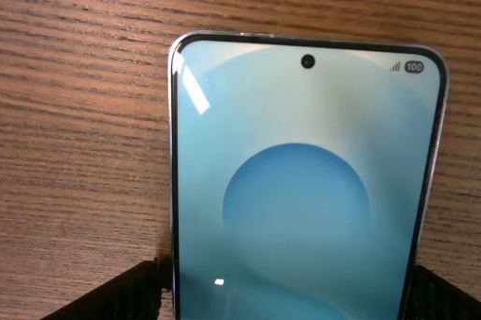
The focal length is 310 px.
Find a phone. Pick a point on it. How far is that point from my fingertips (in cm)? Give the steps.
Where the fingertips would meet: pixel (282, 279), depth ≈ 9.5 cm
Phone: pixel (306, 116), depth ≈ 8.0 cm
Ahead = object depth - fingertip depth = 8.0 - 9.5 = -1.5 cm
Right of the fingertips ≈ 0.7 cm
Down from the fingertips ≈ -4.8 cm
Straight-line distance = √(ahead² + right² + down²) = √((-1.5)² + 0.7² + (-4.8)²) = 5.1 cm
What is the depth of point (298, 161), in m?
0.083
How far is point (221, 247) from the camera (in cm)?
8.9
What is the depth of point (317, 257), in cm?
8.9
